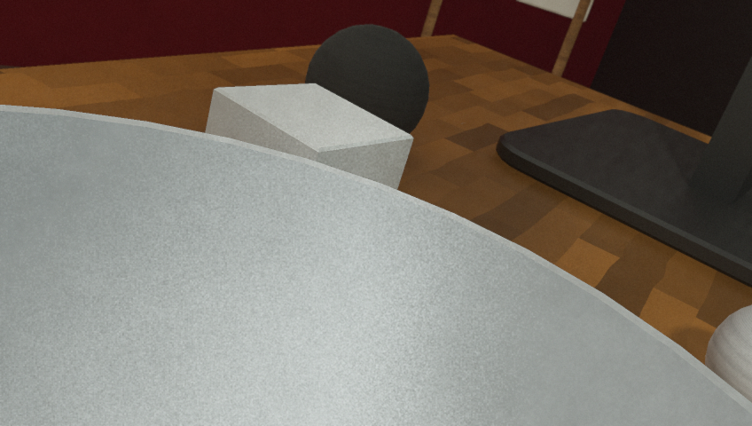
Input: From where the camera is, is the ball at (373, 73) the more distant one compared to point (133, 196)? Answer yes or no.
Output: Yes.
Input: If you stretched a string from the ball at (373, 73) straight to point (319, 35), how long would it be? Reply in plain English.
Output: I'd say 2800mm.
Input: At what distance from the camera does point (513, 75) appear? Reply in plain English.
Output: Estimated at 610mm.
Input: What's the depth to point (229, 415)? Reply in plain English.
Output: Its depth is about 148mm.
